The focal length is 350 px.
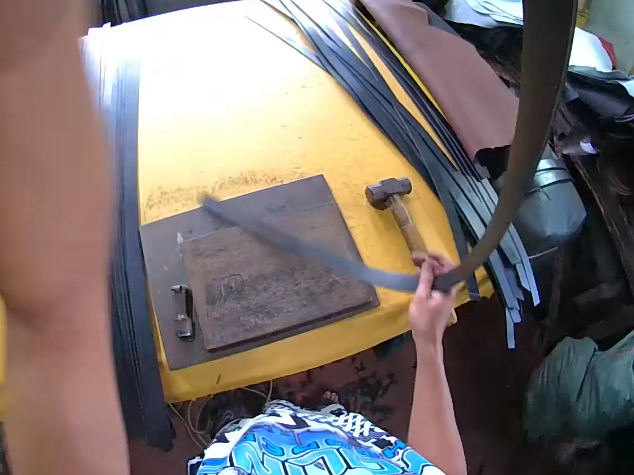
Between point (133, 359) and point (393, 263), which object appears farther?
point (393, 263)

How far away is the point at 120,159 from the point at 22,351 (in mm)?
701

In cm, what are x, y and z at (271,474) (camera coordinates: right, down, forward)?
(-3.3, 22.9, 28.0)

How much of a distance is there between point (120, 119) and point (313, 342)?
28.24 inches

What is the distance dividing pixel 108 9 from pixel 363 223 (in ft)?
5.622

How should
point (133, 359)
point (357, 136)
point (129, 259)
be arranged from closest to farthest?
point (133, 359) < point (129, 259) < point (357, 136)

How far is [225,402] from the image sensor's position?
3.944 feet

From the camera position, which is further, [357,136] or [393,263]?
[357,136]

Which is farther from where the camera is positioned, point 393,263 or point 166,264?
point 393,263

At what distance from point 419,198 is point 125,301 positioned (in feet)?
2.120

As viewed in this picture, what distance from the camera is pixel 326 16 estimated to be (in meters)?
1.096

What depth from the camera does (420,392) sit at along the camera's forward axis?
0.430m

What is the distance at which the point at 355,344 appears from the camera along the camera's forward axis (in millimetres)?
638

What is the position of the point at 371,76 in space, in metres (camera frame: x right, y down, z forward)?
(0.177, -0.467, 0.943)

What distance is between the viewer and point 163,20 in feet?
3.263

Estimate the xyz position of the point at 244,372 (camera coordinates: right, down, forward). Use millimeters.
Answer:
(-124, 245, 586)

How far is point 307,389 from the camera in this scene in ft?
4.422

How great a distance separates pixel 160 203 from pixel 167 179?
0.207 ft

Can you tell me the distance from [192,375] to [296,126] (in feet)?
1.976

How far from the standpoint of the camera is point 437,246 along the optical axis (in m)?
0.700

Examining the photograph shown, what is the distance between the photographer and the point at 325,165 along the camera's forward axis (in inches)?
30.76

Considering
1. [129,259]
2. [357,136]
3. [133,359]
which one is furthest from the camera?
[357,136]

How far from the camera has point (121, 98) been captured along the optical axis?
79.4cm
